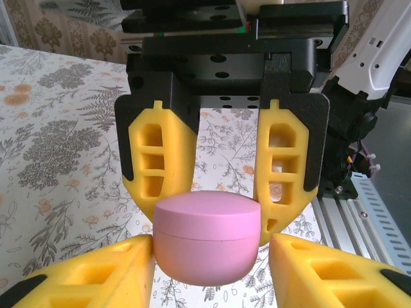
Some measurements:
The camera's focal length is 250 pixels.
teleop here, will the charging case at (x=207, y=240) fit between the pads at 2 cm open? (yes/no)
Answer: No.
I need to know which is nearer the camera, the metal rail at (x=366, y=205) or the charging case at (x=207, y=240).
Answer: charging case
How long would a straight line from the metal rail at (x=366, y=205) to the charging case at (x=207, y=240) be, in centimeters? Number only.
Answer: 41.9
